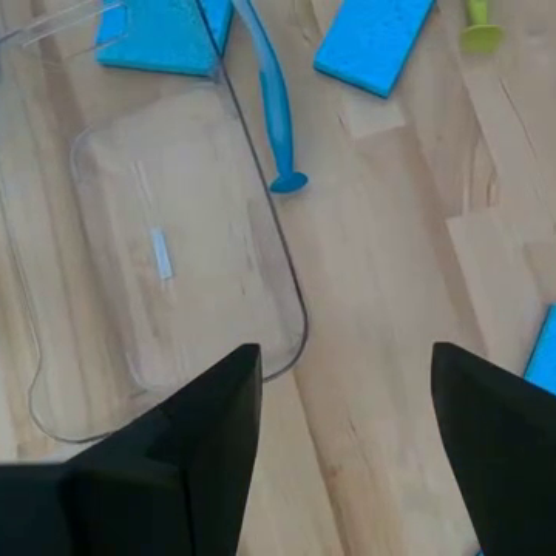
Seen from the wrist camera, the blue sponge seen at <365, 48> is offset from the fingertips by 3.3 cm right.
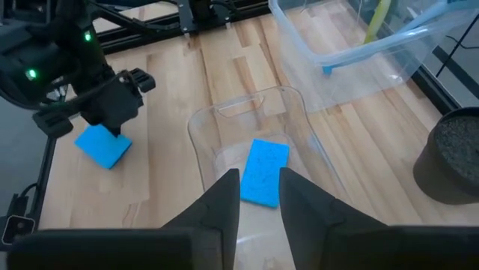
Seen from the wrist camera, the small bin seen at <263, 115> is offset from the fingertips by 3.3 cm right.
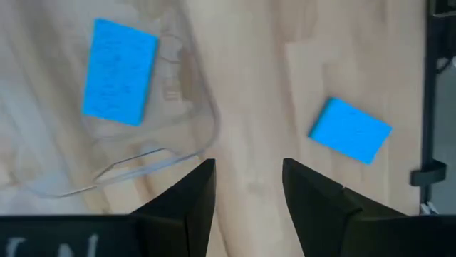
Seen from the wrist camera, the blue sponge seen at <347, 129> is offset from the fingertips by 14.9 cm right.
